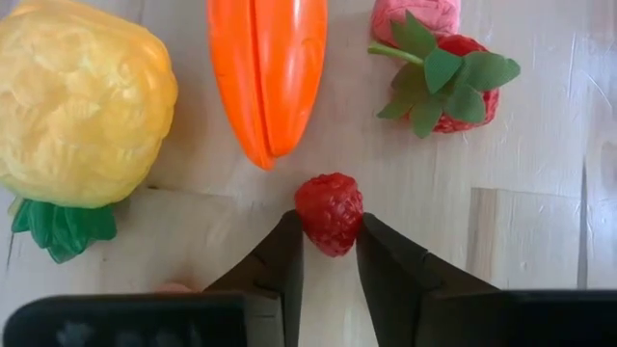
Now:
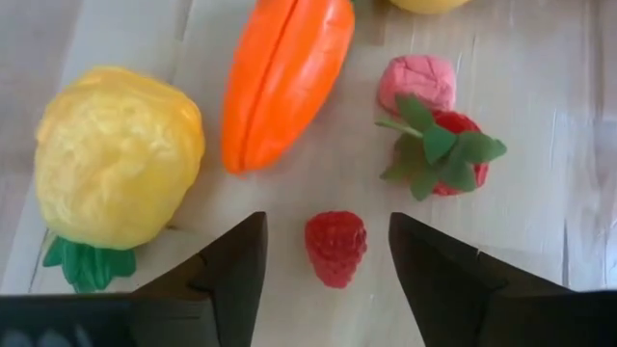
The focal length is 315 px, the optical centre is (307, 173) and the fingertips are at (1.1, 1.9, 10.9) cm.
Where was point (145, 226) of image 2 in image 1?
[115, 180]
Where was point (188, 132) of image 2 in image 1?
[150, 68]
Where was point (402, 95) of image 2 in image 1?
[398, 19]
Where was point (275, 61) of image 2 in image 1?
out of view
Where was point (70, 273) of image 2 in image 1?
[41, 236]
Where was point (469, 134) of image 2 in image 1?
[475, 55]
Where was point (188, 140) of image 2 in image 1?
[151, 76]
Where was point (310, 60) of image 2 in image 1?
out of view
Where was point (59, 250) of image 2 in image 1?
[26, 213]
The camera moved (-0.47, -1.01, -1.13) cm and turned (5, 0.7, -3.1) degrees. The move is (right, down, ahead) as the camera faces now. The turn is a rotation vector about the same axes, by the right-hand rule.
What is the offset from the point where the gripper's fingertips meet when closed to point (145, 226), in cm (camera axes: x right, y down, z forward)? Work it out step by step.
Match in image 1: (115, 180)
Lens distortion: small
Without the rotation = (115, 180) rotated by (-5, -0.7, 3.1) degrees = (108, 197)
Disparity in x = 108 - 145 = -37 px
Pixels from centre = 108 - 307 = -199 px
Depth = (focal length * move right - pixels from centre * move ahead) / disparity = (315 * (-0.47) - (-199) * (-1.13)) / (-37) = (-148.05 - 224.87) / (-37) = -372.92 / (-37) = 10.1 cm
Right of the camera = (x - centre x) * depth / focal length = (145 - 307) * 10.1 / 315 = -5.2 cm
Down from the camera = (y - centre y) * depth / focal length = (226 - 173) * 10.1 / 315 = 1.7 cm
From the fingertips = (right, down, depth) - fingertips = (-5.2, 1.7, 10.1) - (1.1, 1.9, 10.9) = (-6.3, -0.2, -0.8) cm
Between the fingers? no
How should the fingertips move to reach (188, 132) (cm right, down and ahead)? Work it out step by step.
Match in image 1: (150, 68)
Lens distortion: small
Without the rotation = (150, 68) rotated by (-5, -0.7, 3.1) degrees = (154, 89)
Disparity in y = 89 - 132 = -43 px
Pixels from centre = 89 - 173 = -84 px
Depth = (focal length * move down - pixels from centre * move ahead) / disparity = (315 * (-1.01) - (-84) * (-1.13)) / (-43) = (-318.15 - 94.92) / (-43) = -413.07 / (-43) = 9.6 cm
Right of the camera = (x - centre x) * depth / focal length = (188 - 307) * 9.6 / 315 = -3.6 cm
Down from the camera = (y - centre y) * depth / focal length = (132 - 173) * 9.6 / 315 = -1.2 cm
From the fingertips = (right, down, depth) - fingertips = (-3.6, -1.2, 9.6) - (1.1, 1.9, 10.9) = (-4.7, -3.1, -1.3) cm
Between the fingers? no
